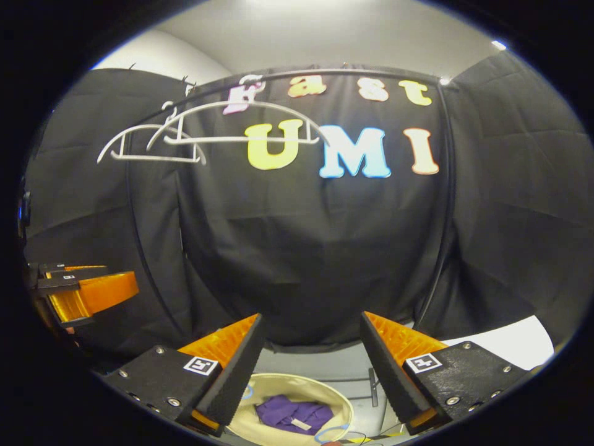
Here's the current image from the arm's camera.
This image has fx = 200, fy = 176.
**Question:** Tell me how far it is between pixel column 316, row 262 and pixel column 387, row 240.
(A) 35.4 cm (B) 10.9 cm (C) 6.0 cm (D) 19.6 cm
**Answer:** A

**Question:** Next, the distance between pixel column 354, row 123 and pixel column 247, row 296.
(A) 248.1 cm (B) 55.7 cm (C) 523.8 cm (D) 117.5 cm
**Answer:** D

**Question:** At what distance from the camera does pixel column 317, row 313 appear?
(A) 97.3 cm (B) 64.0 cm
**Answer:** A

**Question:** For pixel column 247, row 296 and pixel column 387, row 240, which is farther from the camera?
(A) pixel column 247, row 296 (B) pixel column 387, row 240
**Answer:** A

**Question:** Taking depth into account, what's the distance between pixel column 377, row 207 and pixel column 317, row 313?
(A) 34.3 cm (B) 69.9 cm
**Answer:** B

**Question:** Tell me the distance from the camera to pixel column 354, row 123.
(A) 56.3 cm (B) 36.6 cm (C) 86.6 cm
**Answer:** C

